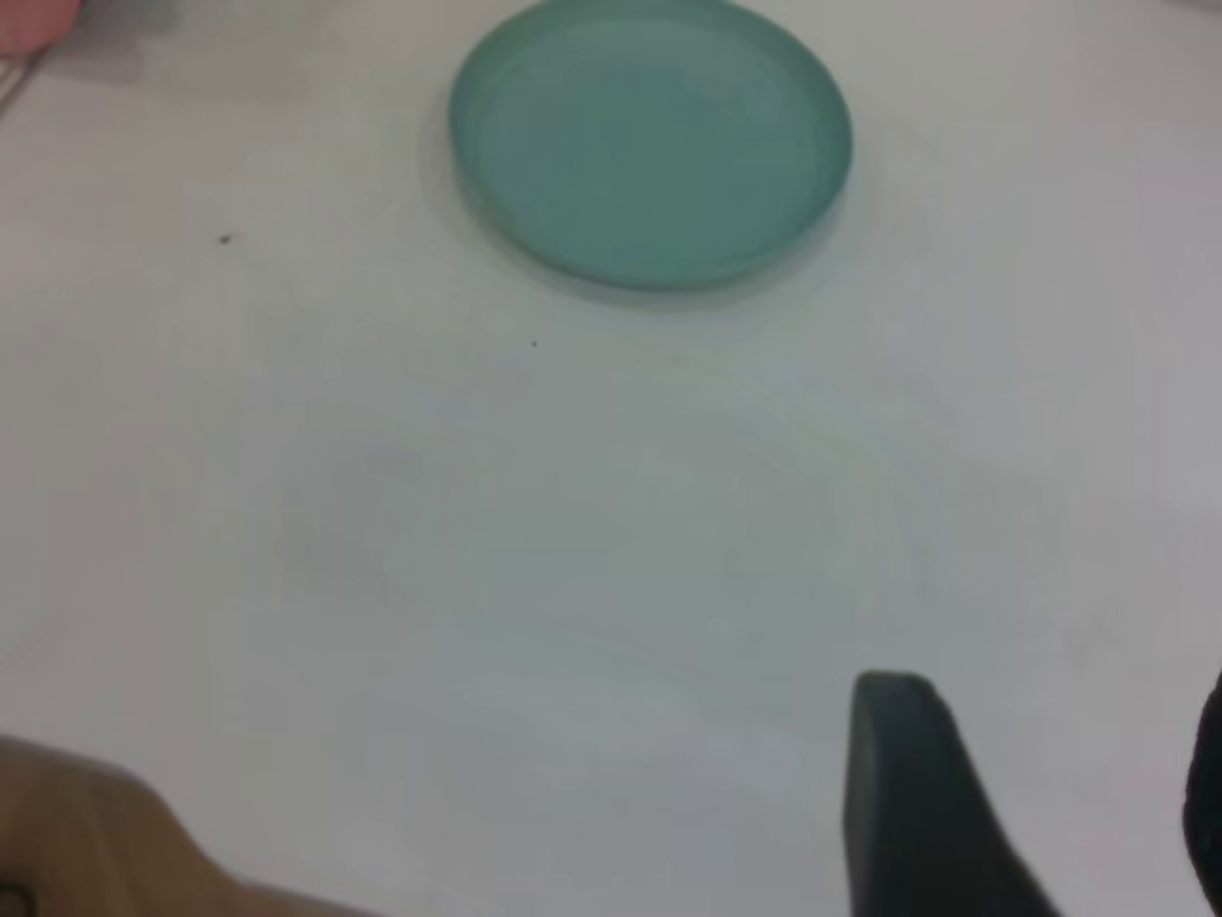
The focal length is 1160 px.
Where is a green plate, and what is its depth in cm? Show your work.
Pixel: (646, 142)
Opposite edges: (453, 144), (850, 144)
Size in pixels = 850 - 453 = 397 px
Actual size ~ 20.2 cm
Depth = focal length * actual size / size in pixels = 1160 * 20.2 / 397 = 59.0 cm
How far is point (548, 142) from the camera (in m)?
0.59
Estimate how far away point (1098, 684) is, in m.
0.47
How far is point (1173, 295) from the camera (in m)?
0.57
